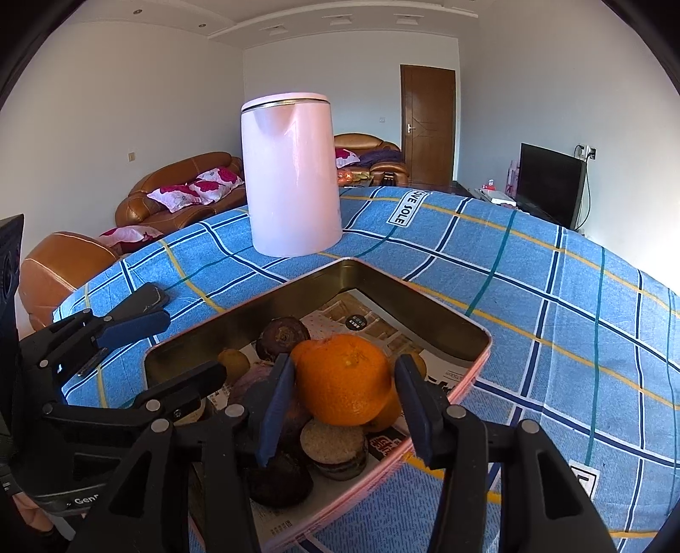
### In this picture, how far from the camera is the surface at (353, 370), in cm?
10.9 cm

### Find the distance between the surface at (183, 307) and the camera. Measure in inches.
10.1 in

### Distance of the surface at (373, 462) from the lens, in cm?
12.8 cm

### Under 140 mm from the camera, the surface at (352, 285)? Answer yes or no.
No

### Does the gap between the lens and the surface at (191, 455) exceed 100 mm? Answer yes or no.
No

